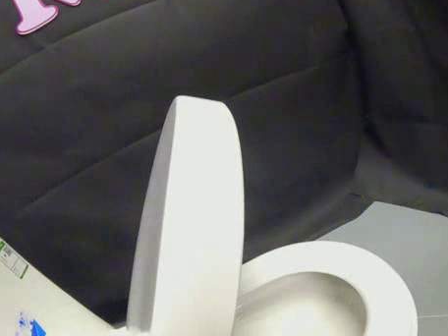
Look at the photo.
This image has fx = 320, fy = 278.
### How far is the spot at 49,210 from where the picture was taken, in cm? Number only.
73.9

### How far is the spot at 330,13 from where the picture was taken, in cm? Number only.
84.5

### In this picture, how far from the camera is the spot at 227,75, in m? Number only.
0.802

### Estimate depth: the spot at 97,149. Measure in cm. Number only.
74.8

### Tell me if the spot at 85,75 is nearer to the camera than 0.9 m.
yes

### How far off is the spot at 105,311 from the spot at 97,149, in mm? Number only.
582

